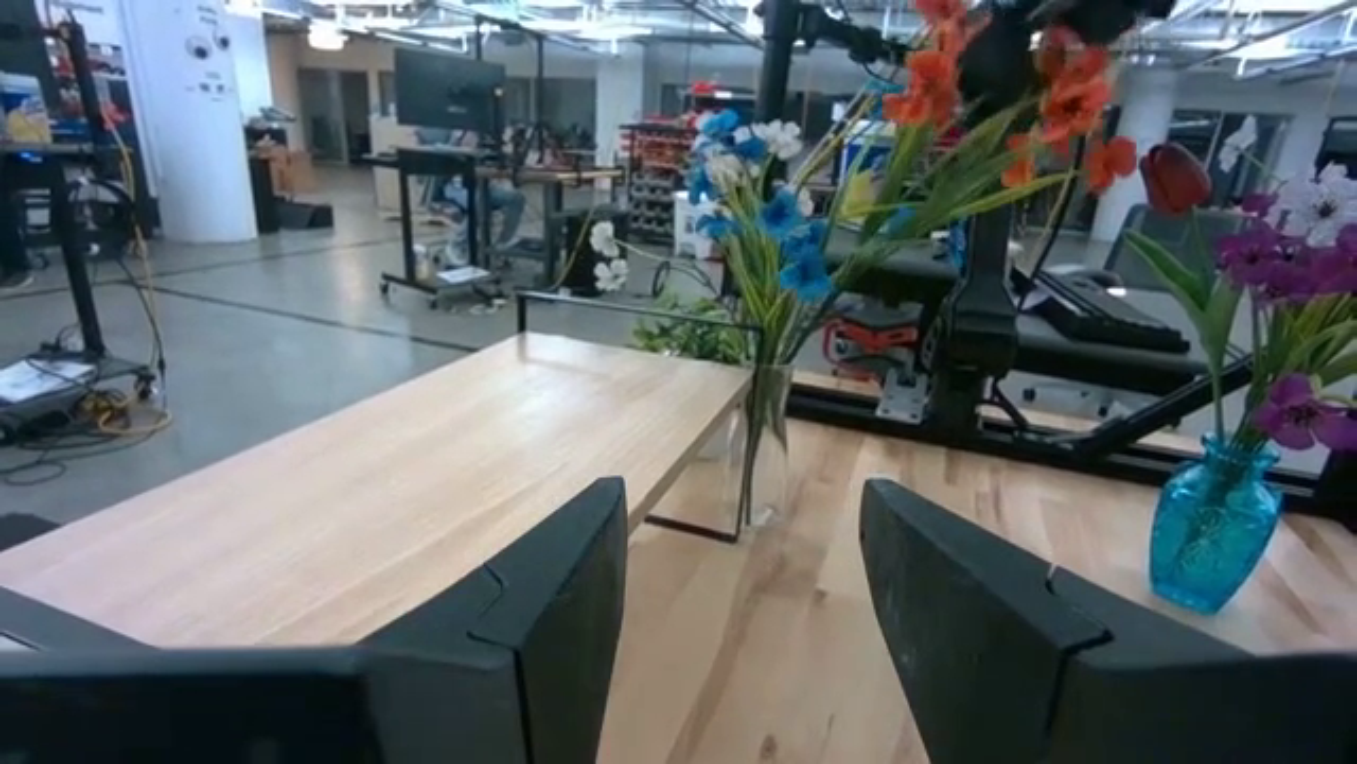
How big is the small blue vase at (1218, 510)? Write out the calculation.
Actual size ≈ 12.6 cm
Endpoints: (1194, 608), (1233, 449)
Size in pixels = sqrt((1233 - 1194)^2 + (608 - 449)^2) = 164 px
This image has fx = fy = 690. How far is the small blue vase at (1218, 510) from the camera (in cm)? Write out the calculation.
Depth = focal length * actual size / size in pixels = 690 * 12.6 / 164 = 53.0 cm
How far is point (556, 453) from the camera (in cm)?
35.4
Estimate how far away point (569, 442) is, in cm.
36.5
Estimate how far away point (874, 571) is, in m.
0.099
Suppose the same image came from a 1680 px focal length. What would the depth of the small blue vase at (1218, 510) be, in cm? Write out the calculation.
Depth = focal length * actual size / size in pixels = 1680 * 12.6 / 164 = 129.1 cm
